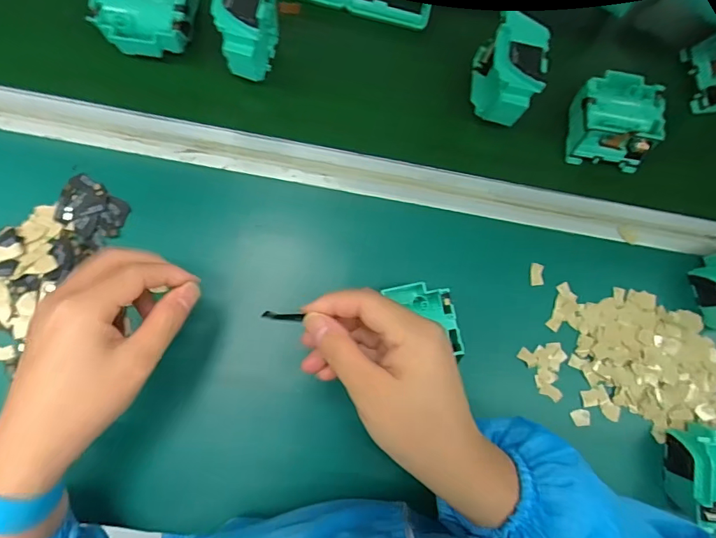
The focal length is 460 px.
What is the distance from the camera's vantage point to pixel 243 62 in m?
0.384

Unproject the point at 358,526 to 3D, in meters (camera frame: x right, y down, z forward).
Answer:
(0.000, 0.158, 0.282)

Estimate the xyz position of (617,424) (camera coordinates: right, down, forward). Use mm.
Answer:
(231, 138, 408)

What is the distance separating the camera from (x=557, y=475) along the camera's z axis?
0.277m

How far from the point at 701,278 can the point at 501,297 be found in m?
0.176

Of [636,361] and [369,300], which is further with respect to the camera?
[636,361]

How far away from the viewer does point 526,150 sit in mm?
449

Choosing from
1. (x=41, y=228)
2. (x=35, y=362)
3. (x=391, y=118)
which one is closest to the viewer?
(x=35, y=362)

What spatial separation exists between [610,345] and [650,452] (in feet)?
0.343

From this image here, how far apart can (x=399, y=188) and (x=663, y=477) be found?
0.347 metres

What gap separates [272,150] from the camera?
414mm

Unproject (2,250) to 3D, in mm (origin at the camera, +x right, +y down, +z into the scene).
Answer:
(-290, -15, 373)

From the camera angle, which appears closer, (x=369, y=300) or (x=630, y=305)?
(x=369, y=300)

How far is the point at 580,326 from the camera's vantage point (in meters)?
0.416

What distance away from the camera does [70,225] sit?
382mm

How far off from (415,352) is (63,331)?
0.196 metres

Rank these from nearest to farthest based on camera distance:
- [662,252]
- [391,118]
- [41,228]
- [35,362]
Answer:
[35,362], [41,228], [662,252], [391,118]

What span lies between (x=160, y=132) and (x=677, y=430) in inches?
20.91

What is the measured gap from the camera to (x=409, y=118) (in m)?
0.487

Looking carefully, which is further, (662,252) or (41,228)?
(662,252)

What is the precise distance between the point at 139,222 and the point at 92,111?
191 millimetres

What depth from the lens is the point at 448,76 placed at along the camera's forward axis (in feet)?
1.525

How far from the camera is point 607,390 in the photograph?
0.408m
